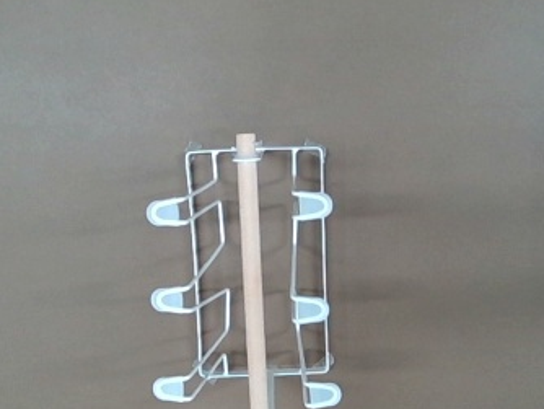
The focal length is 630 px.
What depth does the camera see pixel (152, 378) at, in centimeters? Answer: Estimated at 64.4 centimeters.
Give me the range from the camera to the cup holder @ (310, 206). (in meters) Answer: Its depth is about 0.527 meters.
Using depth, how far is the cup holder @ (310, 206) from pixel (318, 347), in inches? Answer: 7.1 inches
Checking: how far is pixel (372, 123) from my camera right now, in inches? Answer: Looks like 24.1 inches.
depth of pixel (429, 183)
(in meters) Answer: Roughly 0.617 meters from the viewpoint.
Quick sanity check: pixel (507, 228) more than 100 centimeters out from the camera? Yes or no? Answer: no
